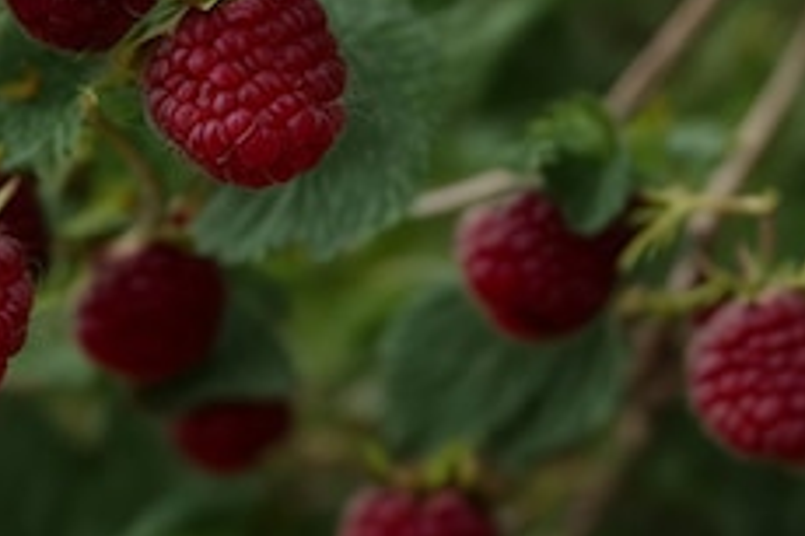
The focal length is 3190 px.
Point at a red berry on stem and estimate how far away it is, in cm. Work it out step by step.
Position in the image: (250, 85)
Opposite edges: (183, 152), (323, 12)
Size in the image = √((323 - 183)² + (152 - 12)²) = 198 px
Physical size ≈ 1.8 cm
Distance from the camera = focal length × physical size / size in the image = 3190 × 1.8 / 198 = 29.0 cm
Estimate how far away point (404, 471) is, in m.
0.414
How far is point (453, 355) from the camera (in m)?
0.411
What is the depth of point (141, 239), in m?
0.366
